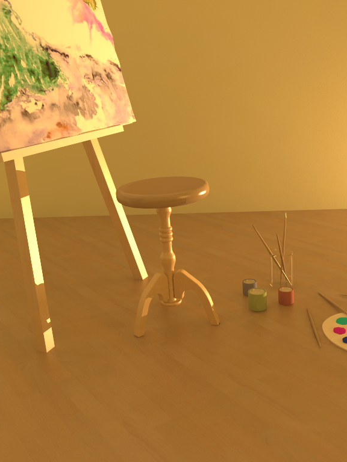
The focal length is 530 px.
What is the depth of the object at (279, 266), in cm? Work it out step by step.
Endpoints: (291, 251), (291, 286)
Physical size ≈ 15.7 cm
Apparent size = 286 - 251 = 35 px
Depth = focal length * physical size / apparent size = 530 * 15.7 / 35 = 237.7 cm
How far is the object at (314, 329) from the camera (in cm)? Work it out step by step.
Endpoints: (306, 308), (320, 346)
Physical size ≈ 14.8 cm
Apparent size = sqrt((320 - 306)^2 + (346 - 308)^2) = 40 px
Depth = focal length * physical size / apparent size = 530 * 14.8 / 40 = 196.1 cm
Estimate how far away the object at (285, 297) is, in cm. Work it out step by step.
Endpoints: (286, 286), (286, 305)
Physical size ≈ 7.8 cm
Apparent size = 305 - 286 = 19 px
Depth = focal length * physical size / apparent size = 530 * 7.8 / 19 = 217.6 cm
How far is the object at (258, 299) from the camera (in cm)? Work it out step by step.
Endpoints: (257, 287), (257, 311)
Physical size ≈ 9.7 cm
Apparent size = 311 - 287 = 24 px
Depth = focal length * physical size / apparent size = 530 * 9.7 / 24 = 214.2 cm
